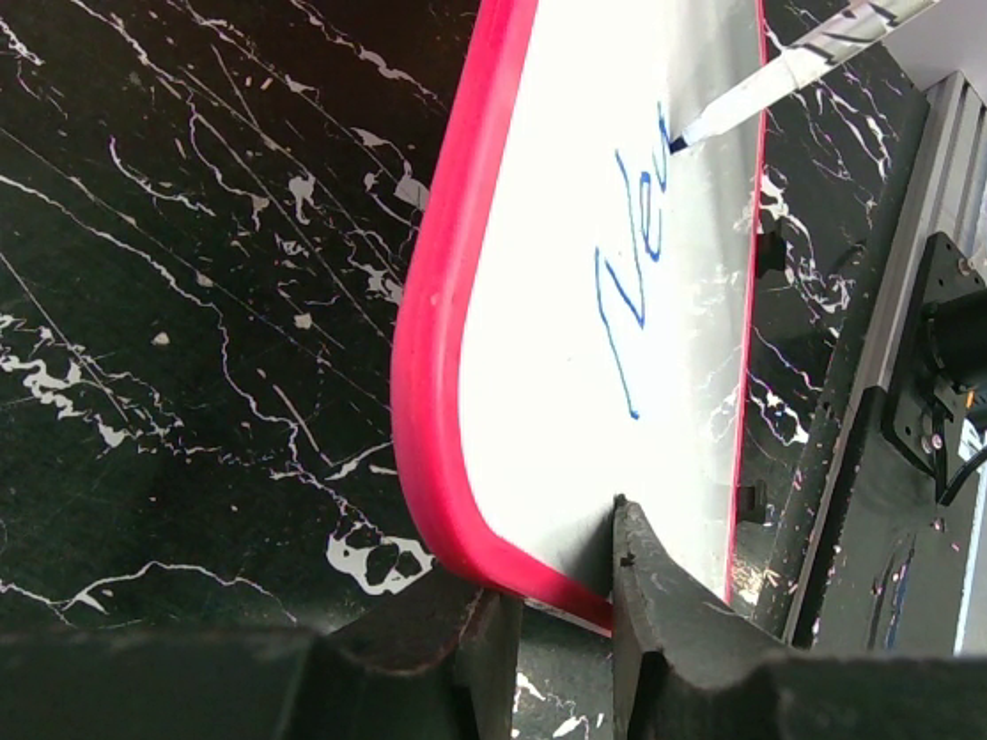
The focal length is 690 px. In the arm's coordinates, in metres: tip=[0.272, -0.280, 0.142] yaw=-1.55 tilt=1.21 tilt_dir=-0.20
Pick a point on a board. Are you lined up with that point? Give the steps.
Board: pixel (576, 314)
Spot straight below the gripper: (380, 566)
Error right in the image ≈ -0.019 m (measured parallel to the ground, though from here the point appears right of the landing spot)
Error up in the image ≈ 0.028 m
Image right, in the arm's axes = (cos(yaw), sin(yaw)) = (cos(-1.55), sin(-1.55)) = (0.021, -1.000)
Image up, in the arm's axes = (-sin(yaw), cos(yaw)) = (1.000, 0.021)
Move = error right × image right + error up × image up = -0.019 × (0.021, -1.000) + 0.028 × (1.000, 0.021) = (0.028, 0.020) m
New position = tip + move = (0.272, -0.280) + (0.028, 0.020) = (0.300, -0.260) m
Length of the move = √(0.028² + 0.020²) = 0.034 m
Lined up (within 0.02 m)? 0.034 ≥ 0.02, so no
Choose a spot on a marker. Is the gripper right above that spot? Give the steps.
Marker: pixel (789, 78)
Spot straight below the gripper: (380, 566)
Error right in the image ≈ 0.037 m
Error up in the image ≈ 0.104 m
Image right, in the arm's axes = (cos(yaw), sin(yaw)) = (cos(-1.55), sin(-1.55)) = (0.021, -1.000)
Image up, in the arm's axes = (-sin(yaw), cos(yaw)) = (1.000, 0.021)
Move = error right × image right + error up × image up = 0.037 × (0.021, -1.000) + 0.104 × (1.000, 0.021) = (0.105, -0.035) m
New position = tip + move = (0.272, -0.280) + (0.105, -0.035) = (0.377, -0.315) m
Length of the move = √(0.105² + (-0.035)²) = 0.111 m
Lined up (within 0.02 m)? 0.111 ≥ 0.02, so no
